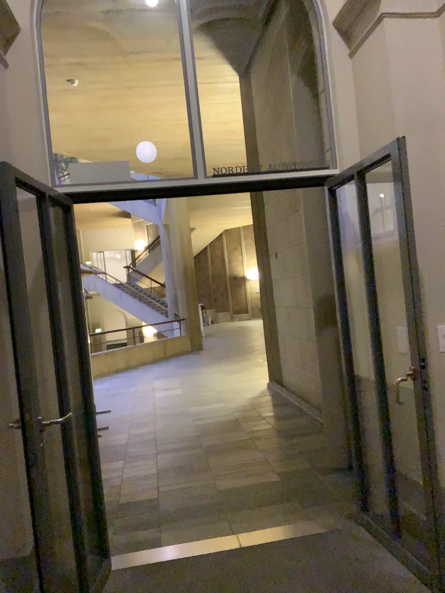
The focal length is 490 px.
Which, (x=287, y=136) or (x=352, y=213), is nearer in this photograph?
(x=352, y=213)

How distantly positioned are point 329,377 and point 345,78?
2262 millimetres

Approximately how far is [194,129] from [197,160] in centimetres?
19

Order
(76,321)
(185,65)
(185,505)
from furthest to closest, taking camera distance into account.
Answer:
(185,505), (185,65), (76,321)

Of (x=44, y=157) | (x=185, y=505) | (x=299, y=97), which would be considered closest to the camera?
(x=44, y=157)

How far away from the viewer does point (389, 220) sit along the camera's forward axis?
9.41 feet

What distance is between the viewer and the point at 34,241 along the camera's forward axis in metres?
2.18

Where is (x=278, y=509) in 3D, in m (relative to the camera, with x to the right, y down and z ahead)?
(0.38, 1.47, 3.31)

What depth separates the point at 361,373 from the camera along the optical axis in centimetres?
288

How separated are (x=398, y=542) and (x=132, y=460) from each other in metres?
2.58

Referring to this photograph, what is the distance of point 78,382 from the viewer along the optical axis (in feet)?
9.04

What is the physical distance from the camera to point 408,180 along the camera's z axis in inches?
103

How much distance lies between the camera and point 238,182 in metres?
3.07

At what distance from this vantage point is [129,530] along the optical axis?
10.5ft

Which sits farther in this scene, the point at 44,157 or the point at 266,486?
the point at 266,486

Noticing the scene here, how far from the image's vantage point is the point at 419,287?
2305 millimetres

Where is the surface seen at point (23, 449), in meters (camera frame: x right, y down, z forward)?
(-0.83, 0.66, 2.06)

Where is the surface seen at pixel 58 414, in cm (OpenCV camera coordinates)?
(-85, 65, 256)

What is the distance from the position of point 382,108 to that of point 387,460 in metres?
2.05

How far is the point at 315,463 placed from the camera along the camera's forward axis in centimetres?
410

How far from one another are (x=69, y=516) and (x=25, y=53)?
8.21ft

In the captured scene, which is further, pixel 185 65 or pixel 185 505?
pixel 185 505

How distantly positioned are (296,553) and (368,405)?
37.7 inches
